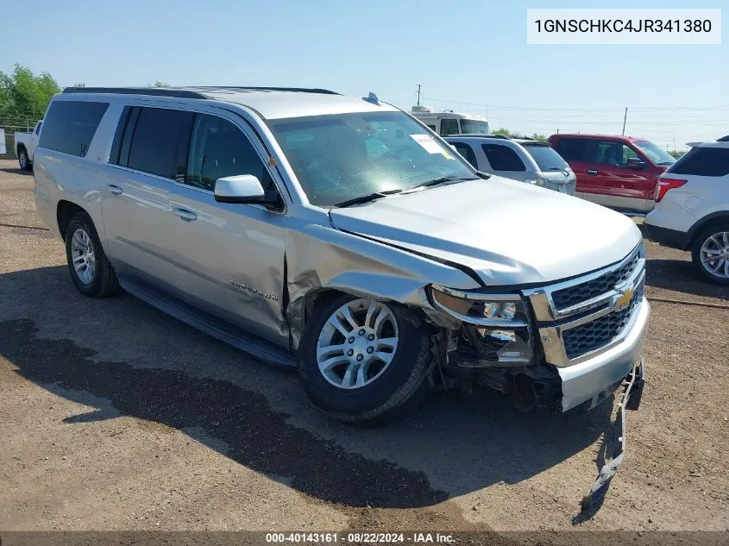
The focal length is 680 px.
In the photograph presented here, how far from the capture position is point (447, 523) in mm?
3156

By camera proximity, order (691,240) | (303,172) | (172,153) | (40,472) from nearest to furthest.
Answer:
(40,472) < (303,172) < (172,153) < (691,240)

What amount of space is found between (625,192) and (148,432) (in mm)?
12522

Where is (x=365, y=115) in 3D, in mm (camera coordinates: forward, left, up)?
(5172, -7, 1205)

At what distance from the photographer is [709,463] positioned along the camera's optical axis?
3.70 meters

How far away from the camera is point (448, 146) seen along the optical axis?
5.62 metres

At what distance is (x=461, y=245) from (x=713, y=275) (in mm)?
6091

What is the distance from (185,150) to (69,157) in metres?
2.12

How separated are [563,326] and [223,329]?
2524 millimetres

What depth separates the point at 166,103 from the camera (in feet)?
18.2

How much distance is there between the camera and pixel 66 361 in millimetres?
5137

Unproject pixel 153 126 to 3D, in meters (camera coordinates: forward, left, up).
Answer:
(5.61, 1.74, 1.21)

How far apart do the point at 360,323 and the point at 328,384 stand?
15.6 inches

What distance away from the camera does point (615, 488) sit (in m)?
3.45

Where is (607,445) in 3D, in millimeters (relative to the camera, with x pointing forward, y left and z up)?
(3811, -1368, -970)

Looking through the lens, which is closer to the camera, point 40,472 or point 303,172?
point 40,472

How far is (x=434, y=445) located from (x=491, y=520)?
723mm

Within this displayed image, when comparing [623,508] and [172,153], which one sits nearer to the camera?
[623,508]

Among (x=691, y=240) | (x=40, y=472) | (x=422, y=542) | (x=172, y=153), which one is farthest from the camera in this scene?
(x=691, y=240)

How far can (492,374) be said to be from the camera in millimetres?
3568

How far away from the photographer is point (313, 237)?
4.04m

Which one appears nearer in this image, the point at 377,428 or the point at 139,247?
the point at 377,428

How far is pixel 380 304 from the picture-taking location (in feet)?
12.6
